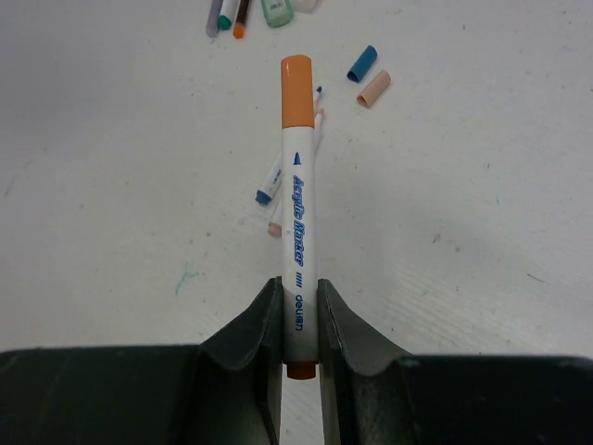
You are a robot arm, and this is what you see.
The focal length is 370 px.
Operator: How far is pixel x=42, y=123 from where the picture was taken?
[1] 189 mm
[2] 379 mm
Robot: 2
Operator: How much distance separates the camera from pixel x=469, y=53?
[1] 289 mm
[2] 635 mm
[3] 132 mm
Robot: 1
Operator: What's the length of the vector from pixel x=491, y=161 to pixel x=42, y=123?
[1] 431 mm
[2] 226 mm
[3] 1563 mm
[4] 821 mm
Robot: 1
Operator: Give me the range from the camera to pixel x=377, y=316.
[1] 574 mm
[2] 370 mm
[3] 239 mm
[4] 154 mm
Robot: 3
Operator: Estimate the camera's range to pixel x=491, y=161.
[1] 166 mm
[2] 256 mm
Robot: 2
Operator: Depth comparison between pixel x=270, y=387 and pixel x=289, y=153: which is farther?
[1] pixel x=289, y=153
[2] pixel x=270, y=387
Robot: 1
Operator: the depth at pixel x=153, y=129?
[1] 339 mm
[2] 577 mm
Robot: 1
